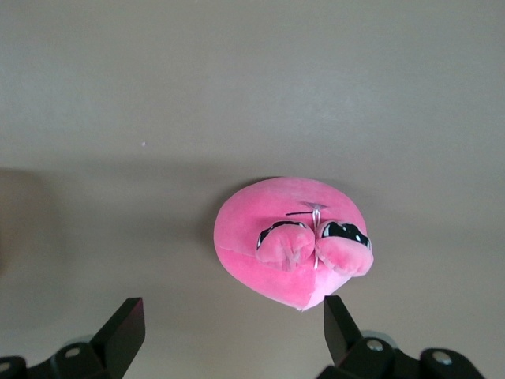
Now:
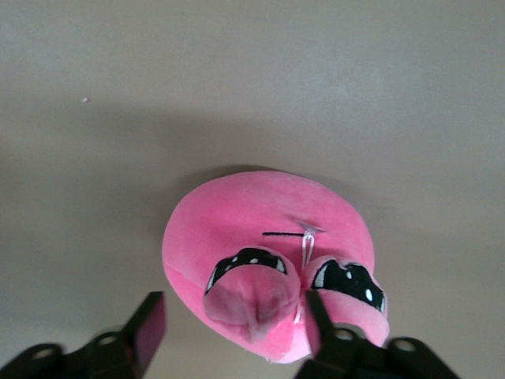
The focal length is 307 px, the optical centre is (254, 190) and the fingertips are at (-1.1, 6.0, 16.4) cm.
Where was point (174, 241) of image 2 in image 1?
[224, 230]
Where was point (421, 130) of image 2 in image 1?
[388, 136]
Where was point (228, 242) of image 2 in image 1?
[264, 223]
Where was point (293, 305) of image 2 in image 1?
[311, 246]
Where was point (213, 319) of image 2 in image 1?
[264, 262]
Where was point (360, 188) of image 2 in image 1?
[351, 183]
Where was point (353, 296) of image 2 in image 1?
[347, 238]
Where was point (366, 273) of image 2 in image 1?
[356, 228]
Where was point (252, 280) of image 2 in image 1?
[285, 232]
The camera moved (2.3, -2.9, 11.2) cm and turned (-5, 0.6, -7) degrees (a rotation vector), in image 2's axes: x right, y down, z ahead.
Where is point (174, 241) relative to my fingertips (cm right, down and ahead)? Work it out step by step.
Same point in image 1: (224, 230)
Lens distortion: small
Without the rotation = (224, 230) rotated by (5, -0.6, 7) degrees = (218, 199)
Parallax in x = 218 - 174 = 44 px
Pixels from centre = 218 - 254 = -36 px
Depth = (focal length × move right - pixels from centre × move ahead) / parallax = (307 × 2.3 - (-36) × 11.2) / 44 = (706.1 - (-403.2)) / 44 = 1109.3 / 44 = 25.2 cm
Right of the camera = (x - centre x) × depth / focal length = (174 - 254) × 25.2 / 307 = -6.6 cm
Down from the camera = (y - centre y) × depth / focal length = (241 - 190) × 25.2 / 307 = 4.2 cm
Offset = (right, down, depth) - fingertips = (-6.6, 4.2, 25.2) - (-1.1, 6.0, 16.4) = (-5.5, -1.8, 8.8) cm
Between the fingers? no
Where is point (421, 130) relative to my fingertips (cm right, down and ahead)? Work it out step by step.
Same point in image 1: (388, 136)
Lens distortion: small
Without the rotation = (388, 136) rotated by (5, -0.6, 7) degrees = (394, 125)
Parallax in x = 394 - 421 = -27 px
Pixels from centre = 394 - 254 = 140 px
Depth = (focal length × move right - pixels from centre × move ahead) / parallax = (307 × 2.3 - 140 × 11.2) / (-27) = (706.1 - 1568) / (-27) = -861.9 / (-27) = 31.9 cm
Right of the camera ≈ 17.6 cm
Down from the camera ≈ -6.3 cm
Offset = (right, down, depth) - fingertips = (17.6, -6.3, 31.9) - (-1.1, 6.0, 16.4) = (18.7, -12.3, 15.5) cm
Between the fingers? no
